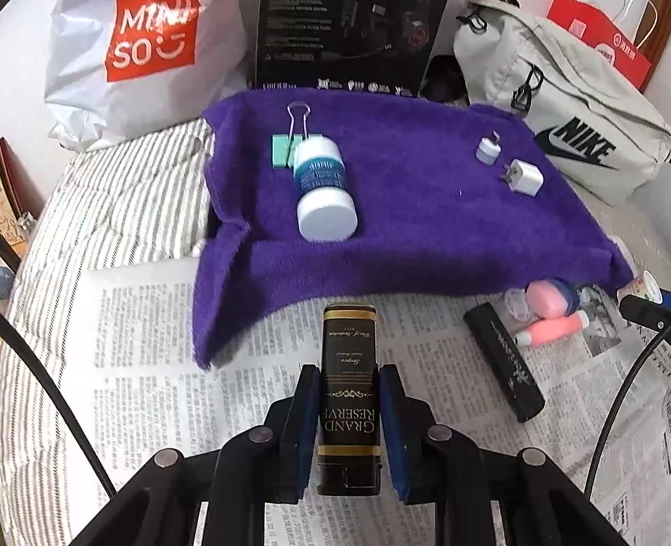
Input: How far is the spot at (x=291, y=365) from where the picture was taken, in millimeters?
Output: 159 mm.
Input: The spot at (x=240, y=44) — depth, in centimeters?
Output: 26.1 cm.
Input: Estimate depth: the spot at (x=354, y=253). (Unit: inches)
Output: 6.4 in.
